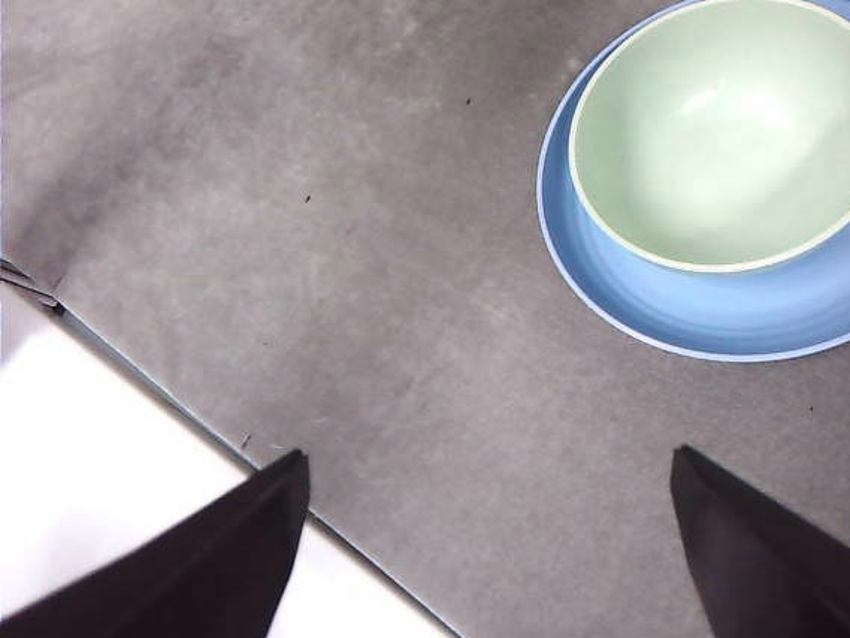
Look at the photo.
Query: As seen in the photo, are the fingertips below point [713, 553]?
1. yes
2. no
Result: 2
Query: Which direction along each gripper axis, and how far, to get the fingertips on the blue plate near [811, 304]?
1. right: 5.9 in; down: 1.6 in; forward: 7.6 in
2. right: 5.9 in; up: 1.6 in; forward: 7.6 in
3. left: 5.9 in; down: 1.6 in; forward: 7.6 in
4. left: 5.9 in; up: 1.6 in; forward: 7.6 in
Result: 1
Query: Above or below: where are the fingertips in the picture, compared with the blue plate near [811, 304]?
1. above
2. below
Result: 2
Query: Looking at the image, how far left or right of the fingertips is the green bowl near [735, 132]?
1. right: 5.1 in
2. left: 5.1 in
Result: 1
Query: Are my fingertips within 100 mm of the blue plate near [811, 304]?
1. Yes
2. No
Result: 2
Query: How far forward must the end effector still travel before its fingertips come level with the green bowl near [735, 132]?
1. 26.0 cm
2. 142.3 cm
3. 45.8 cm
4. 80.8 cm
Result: 1
